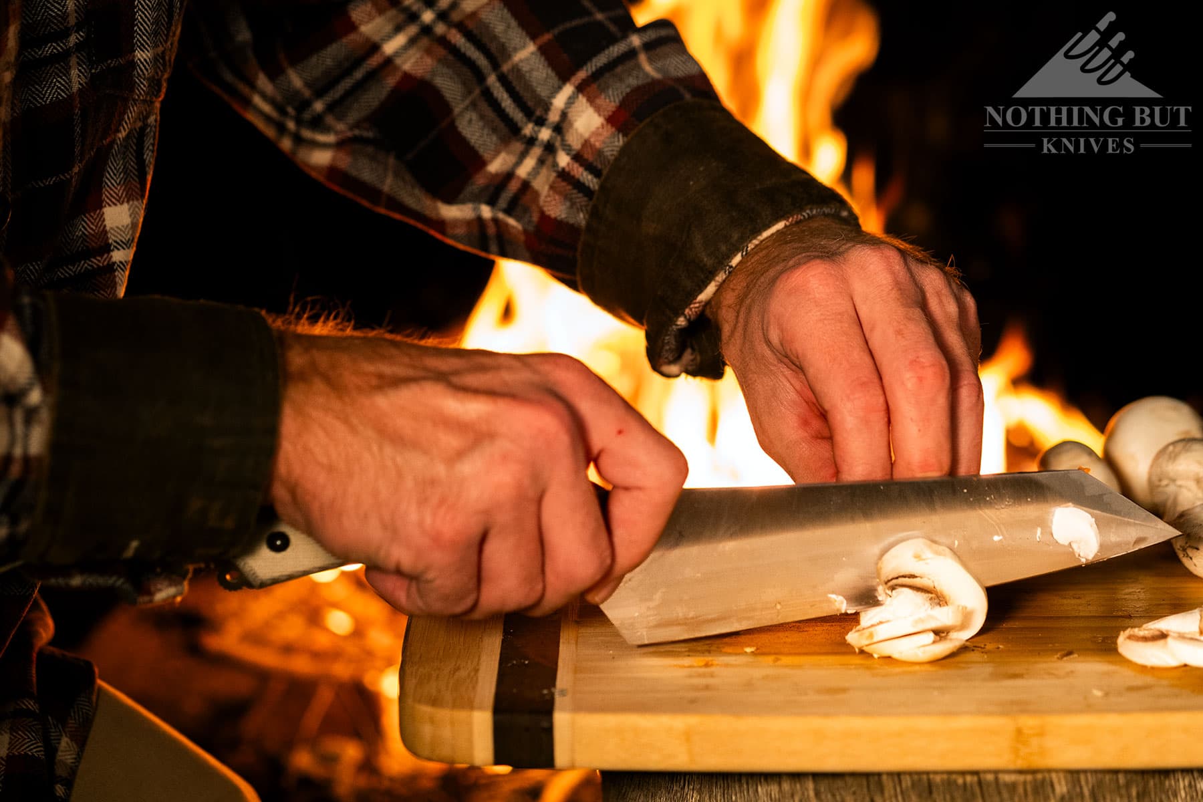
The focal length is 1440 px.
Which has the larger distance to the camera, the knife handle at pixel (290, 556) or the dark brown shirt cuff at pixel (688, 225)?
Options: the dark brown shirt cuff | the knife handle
the dark brown shirt cuff
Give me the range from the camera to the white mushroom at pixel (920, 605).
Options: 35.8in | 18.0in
18.0in
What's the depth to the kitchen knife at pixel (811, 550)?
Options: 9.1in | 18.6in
18.6in
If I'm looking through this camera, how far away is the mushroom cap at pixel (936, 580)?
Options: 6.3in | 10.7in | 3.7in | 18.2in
18.2in
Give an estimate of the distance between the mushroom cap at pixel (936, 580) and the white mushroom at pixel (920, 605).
0.4in
